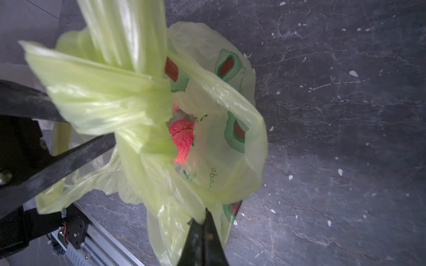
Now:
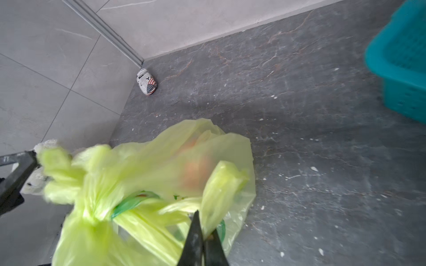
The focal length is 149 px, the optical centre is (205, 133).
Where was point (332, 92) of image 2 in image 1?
out of view
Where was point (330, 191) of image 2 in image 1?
[370, 102]
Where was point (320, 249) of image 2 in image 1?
[339, 169]
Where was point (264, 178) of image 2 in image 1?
[278, 92]
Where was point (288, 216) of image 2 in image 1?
[304, 136]
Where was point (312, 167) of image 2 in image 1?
[351, 72]
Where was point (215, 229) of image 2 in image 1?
on the gripper
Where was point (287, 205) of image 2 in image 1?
[306, 123]
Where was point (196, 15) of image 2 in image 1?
out of view
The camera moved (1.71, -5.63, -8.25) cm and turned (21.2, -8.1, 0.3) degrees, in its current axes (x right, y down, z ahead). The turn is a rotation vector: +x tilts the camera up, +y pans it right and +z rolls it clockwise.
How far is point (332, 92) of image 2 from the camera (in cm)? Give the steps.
Same point in image 1: out of view, so can't triangulate
Estimated depth ≈ 26.2 cm
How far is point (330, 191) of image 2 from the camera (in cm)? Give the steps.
Same point in image 1: (370, 102)
Lens distortion: small
Corrected for the turn = (370, 102) rotated by (-21.2, 8.1, -0.3) degrees = (423, 156)
Parallax in x = 423 − 330 = 93 px
Pixels from centre = 423 − 205 = 218 px
Depth = (focal length × move right − pixels from centre × move ahead) ÷ parallax = (149 × 1.71 − 218 × (-8.25)) ÷ 93 = (254.79 − (-1798.5)) ÷ 93 = 2053.29 ÷ 93 = 22.1 cm
